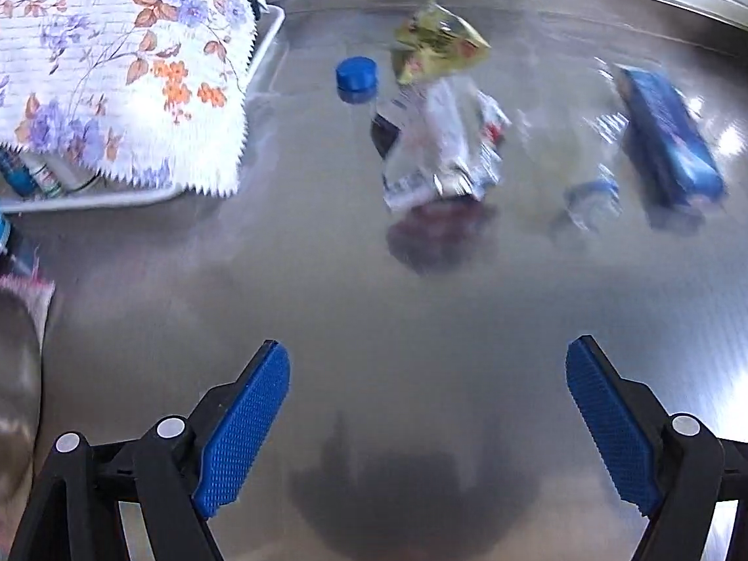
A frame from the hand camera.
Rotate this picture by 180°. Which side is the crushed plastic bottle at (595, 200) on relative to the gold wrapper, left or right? Left.
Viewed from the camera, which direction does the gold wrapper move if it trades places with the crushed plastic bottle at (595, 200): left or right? Right.
